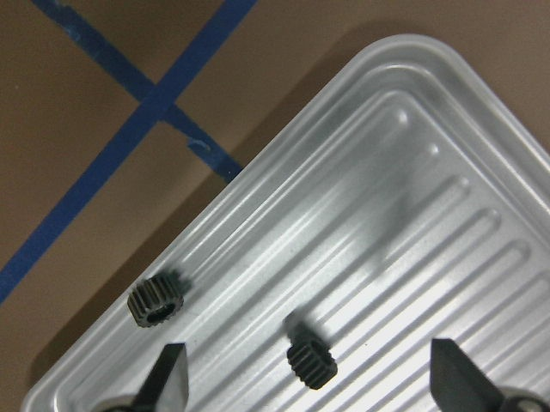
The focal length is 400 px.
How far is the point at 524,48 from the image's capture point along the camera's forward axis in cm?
15.8

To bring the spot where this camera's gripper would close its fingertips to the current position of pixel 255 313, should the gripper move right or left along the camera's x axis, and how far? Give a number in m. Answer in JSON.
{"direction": "left", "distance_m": 0.021}

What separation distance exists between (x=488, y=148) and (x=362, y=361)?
110 mm

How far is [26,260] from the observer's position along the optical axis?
184 mm

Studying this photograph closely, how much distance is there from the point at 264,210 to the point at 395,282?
67 millimetres

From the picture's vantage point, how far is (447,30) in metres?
0.16

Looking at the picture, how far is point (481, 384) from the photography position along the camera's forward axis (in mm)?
112

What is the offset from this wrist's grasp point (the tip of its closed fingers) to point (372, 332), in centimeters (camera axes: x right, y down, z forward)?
(3.2, 0.1, 2.3)

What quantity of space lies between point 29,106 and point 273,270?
0.416 ft

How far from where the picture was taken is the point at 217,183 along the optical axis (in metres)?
0.17

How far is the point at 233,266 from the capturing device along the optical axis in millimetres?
179

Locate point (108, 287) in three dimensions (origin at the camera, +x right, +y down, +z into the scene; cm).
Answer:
(-7.8, 3.8, 18.5)

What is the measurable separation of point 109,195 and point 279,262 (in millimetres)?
81

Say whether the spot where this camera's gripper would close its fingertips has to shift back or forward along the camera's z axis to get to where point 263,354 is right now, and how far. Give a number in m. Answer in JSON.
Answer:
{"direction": "forward", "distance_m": 0.027}

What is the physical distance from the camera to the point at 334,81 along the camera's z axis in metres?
0.15

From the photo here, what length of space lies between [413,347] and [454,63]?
0.405 ft

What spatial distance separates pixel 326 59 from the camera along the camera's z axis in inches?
6.37

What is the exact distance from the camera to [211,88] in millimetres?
166

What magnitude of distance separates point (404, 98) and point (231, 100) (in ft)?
0.23

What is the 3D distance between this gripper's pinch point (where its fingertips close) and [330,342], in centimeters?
2.9

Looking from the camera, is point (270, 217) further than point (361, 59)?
Yes

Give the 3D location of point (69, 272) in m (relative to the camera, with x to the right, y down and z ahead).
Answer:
(-0.096, 0.031, 0.184)

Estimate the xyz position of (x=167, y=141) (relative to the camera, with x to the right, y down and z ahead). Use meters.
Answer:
(-0.047, -0.028, 0.171)

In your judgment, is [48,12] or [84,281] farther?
[84,281]
